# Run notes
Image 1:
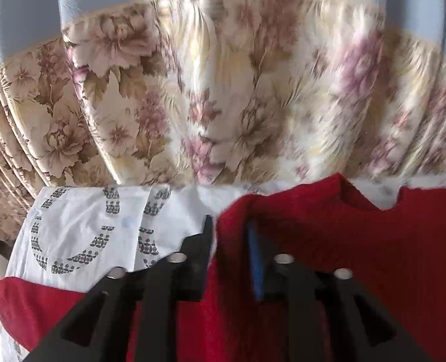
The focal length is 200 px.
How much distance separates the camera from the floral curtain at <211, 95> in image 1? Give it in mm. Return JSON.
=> {"value_mm": 251}
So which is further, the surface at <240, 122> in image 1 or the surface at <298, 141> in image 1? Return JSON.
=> {"value": "surface at <298, 141> in image 1"}
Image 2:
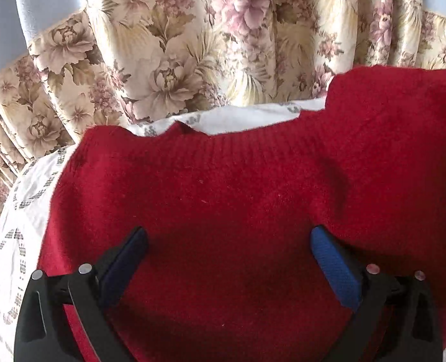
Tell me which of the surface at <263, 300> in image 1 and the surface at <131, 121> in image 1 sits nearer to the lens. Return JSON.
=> {"value": "surface at <263, 300> in image 1"}
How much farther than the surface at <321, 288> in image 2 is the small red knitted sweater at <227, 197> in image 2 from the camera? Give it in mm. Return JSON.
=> {"value_mm": 42}
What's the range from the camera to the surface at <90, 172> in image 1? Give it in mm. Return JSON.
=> {"value_mm": 477}
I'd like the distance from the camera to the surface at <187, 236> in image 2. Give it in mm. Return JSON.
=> {"value_mm": 117}
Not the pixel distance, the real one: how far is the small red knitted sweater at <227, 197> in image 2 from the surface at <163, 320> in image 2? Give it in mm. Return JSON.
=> {"value_mm": 88}
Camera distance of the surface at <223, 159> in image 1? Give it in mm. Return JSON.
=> {"value_mm": 336}
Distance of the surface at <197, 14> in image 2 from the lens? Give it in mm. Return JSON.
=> {"value_mm": 279}
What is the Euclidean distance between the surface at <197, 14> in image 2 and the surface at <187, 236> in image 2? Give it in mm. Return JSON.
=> {"value_mm": 389}
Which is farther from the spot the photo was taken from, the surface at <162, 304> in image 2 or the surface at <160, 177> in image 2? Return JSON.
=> {"value": "surface at <160, 177> in image 2"}
